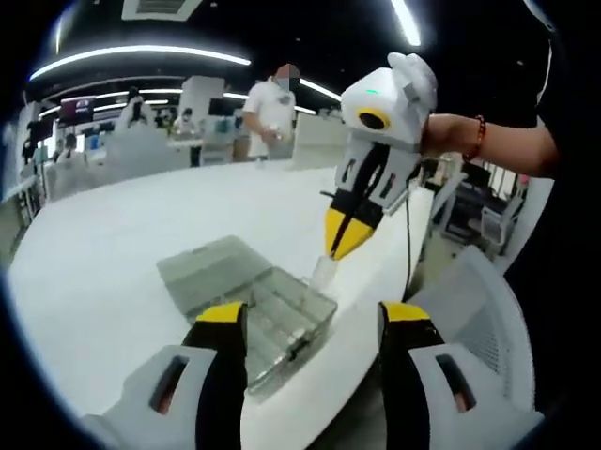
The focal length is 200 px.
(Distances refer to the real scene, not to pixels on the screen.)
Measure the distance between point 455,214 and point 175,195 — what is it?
10.004 feet

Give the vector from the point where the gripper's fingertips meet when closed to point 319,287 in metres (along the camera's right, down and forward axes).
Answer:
(0.014, 0.023, 0.082)

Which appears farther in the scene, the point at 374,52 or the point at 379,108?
the point at 374,52

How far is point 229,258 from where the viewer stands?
0.32m

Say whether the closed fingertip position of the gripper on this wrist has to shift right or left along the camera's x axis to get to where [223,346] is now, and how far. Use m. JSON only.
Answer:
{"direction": "left", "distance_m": 0.032}

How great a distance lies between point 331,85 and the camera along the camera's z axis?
414.6 centimetres

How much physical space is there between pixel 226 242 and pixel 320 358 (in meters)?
0.26

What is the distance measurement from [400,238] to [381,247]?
10.2 cm

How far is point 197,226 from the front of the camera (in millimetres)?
456

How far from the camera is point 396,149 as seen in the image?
0.553ft

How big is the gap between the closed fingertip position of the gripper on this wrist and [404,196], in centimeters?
12.3

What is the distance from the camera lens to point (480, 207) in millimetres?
1879

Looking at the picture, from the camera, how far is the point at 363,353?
22.0 centimetres

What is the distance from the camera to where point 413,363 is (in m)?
0.05

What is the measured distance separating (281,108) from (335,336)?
1.53 meters

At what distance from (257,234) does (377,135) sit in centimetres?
37.3

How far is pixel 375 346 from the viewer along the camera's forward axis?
0.758 ft

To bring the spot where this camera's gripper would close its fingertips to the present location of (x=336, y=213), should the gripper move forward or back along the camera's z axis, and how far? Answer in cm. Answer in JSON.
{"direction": "forward", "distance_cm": 7.1}

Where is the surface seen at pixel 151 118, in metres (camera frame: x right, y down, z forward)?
(-1.902, -1.215, 1.614)

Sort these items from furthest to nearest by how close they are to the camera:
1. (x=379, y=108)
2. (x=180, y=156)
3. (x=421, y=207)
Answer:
(x=180, y=156) > (x=421, y=207) > (x=379, y=108)

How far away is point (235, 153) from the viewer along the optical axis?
12.111 feet

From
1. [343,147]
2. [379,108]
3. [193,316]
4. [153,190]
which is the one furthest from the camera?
[343,147]

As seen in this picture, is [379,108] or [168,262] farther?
[168,262]

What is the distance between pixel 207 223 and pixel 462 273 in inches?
21.71

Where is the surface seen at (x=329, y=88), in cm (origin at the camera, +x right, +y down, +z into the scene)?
(49.8, -320.9, 414.3)

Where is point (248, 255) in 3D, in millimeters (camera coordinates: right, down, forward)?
(-106, 64, 334)

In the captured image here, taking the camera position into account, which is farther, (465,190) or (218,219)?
(465,190)
